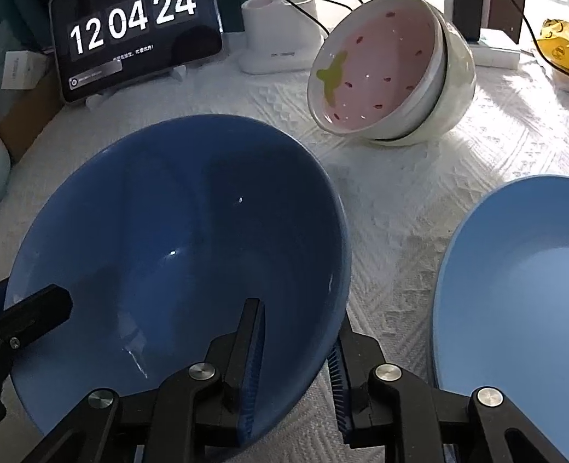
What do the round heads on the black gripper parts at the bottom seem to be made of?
Shiny metal
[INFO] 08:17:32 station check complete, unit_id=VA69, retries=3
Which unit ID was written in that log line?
VA69
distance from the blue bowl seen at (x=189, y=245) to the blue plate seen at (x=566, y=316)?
about 22.4 cm
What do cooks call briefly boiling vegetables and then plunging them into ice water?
Blanching
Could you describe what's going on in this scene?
Black gripper fingers are at a tilted, round blue dish above a pale tabletop, with another blue dish off to the right. Behind them are some pale dishes tipped on their side, one with a pink inside, along with a dark display showing white digits.
